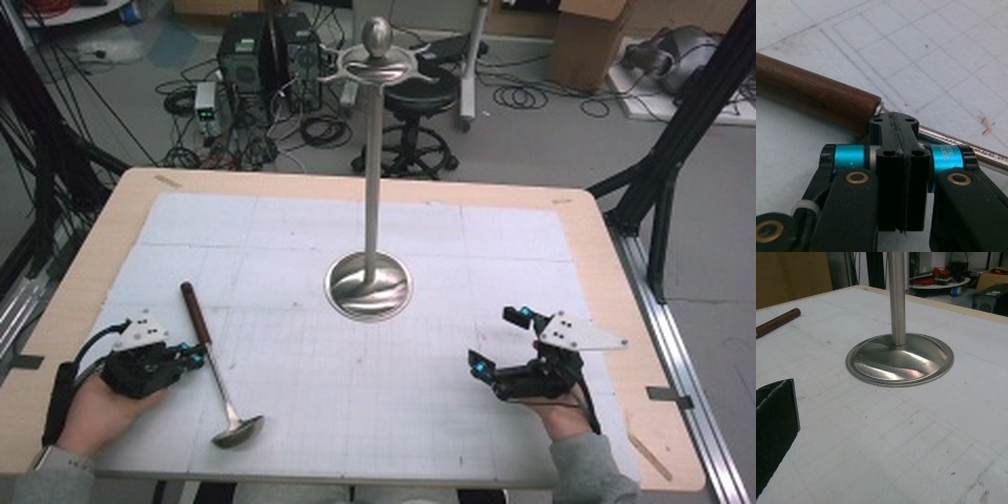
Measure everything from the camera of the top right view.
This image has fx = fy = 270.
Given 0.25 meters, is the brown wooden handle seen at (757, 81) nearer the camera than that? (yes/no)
Yes
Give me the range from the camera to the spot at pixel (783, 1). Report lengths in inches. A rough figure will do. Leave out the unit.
6
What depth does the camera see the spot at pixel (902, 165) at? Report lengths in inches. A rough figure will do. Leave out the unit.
3
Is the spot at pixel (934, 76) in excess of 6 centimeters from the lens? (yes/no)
Yes
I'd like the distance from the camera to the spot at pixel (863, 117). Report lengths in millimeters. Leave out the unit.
96
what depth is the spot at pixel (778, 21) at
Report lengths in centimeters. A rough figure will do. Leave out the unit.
15
